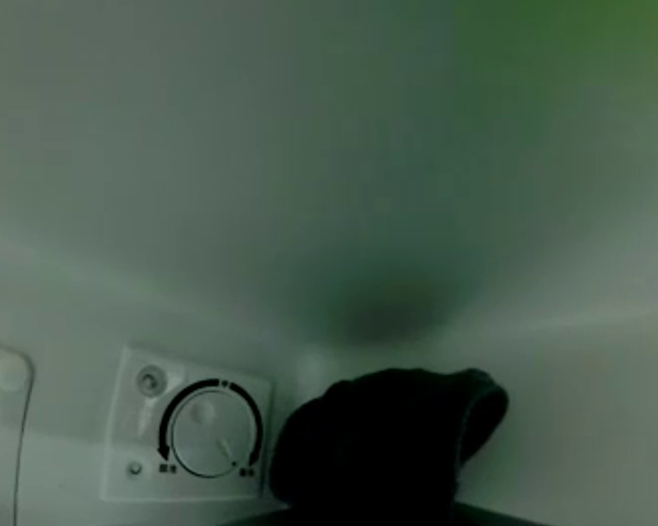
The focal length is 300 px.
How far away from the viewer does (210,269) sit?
3.76 inches

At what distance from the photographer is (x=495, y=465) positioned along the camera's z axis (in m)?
0.08

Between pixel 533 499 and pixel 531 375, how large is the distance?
4.2cm

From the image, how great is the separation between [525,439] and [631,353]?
1.79 inches

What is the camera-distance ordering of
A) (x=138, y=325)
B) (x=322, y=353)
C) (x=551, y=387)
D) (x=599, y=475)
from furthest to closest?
(x=322, y=353), (x=138, y=325), (x=551, y=387), (x=599, y=475)

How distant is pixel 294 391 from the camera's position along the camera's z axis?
0.449ft

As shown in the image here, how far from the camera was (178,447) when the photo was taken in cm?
9.5

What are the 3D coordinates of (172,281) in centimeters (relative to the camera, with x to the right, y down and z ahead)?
(-5.4, 0.5, 10.2)

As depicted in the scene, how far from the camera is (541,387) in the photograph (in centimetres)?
7.9

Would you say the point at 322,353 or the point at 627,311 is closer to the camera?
the point at 627,311

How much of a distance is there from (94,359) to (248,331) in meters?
0.06

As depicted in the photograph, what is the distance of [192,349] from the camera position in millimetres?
112

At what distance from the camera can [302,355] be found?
0.458 ft

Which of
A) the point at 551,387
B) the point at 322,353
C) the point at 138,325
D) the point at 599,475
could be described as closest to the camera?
the point at 599,475

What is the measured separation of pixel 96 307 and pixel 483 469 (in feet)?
0.48

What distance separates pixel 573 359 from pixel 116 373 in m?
0.16

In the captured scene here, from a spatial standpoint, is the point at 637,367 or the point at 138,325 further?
the point at 138,325

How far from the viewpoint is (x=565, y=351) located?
0.08 meters

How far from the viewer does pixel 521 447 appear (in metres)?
0.07

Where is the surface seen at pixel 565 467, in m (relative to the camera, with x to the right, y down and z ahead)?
(0.073, 0.059, 0.061)

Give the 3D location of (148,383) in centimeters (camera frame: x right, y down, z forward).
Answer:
(-6.7, 4.0, 9.7)

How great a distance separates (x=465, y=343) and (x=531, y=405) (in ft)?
0.11

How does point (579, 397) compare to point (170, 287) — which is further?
point (170, 287)
